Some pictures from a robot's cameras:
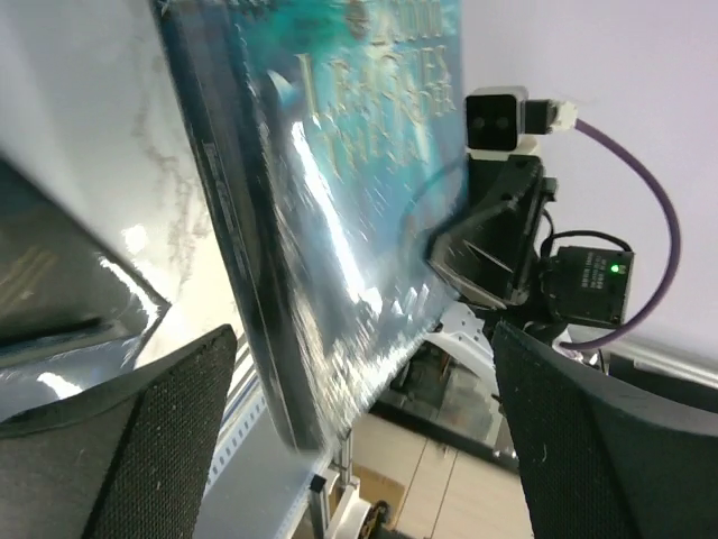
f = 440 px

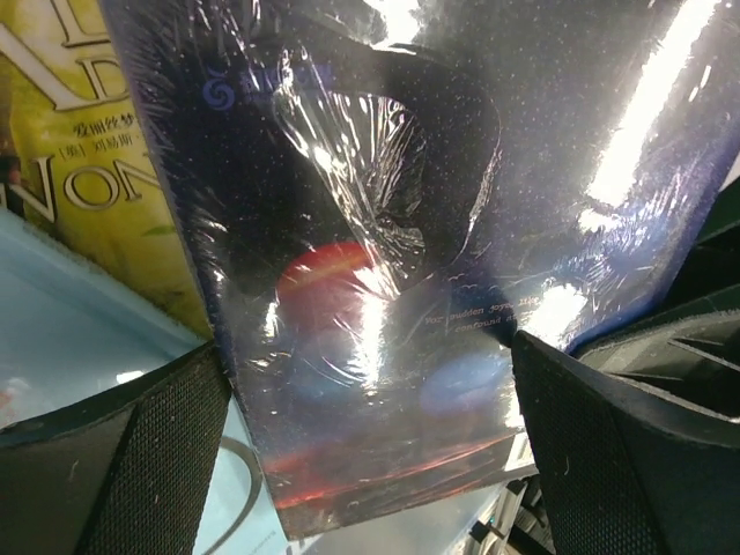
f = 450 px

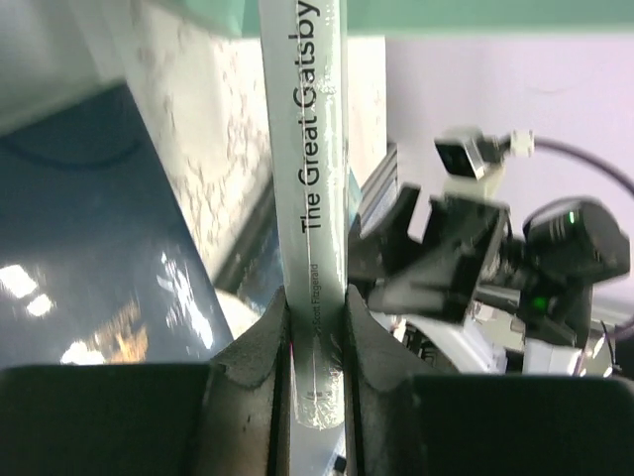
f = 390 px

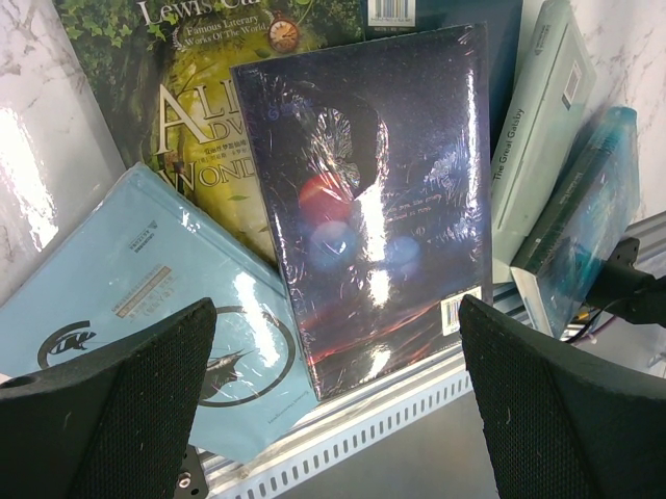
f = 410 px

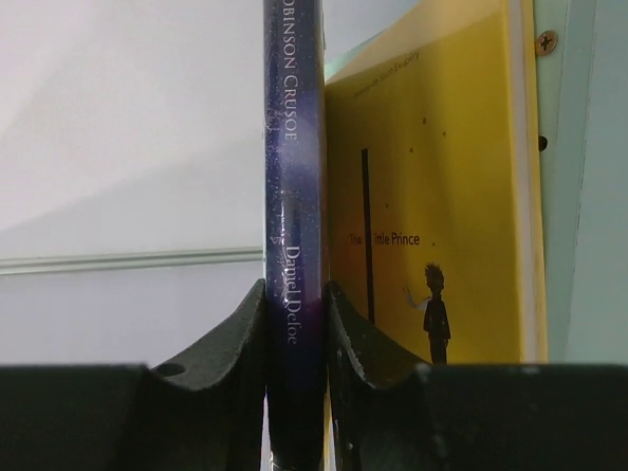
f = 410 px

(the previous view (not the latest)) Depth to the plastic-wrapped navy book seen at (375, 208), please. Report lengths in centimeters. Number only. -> 24.5
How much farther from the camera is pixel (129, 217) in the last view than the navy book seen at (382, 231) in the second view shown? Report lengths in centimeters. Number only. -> 66.9
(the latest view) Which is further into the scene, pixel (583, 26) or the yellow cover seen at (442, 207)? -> yellow cover seen at (442, 207)
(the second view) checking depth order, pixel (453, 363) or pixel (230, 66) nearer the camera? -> pixel (230, 66)
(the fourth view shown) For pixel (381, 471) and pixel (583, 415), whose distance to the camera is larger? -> pixel (381, 471)
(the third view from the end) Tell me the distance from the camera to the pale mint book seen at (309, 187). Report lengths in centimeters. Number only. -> 10.1
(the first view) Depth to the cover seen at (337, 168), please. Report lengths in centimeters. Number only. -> 15.5
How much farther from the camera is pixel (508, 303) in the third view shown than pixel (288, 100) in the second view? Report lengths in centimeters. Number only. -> 31.7
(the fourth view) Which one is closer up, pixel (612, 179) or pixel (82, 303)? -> pixel (82, 303)
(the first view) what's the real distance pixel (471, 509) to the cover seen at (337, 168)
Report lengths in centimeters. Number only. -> 444.6
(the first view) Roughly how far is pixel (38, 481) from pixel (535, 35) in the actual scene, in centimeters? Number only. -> 66.5
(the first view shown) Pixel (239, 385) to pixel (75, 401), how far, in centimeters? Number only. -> 37.9
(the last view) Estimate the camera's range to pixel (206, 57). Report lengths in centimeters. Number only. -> 45.7
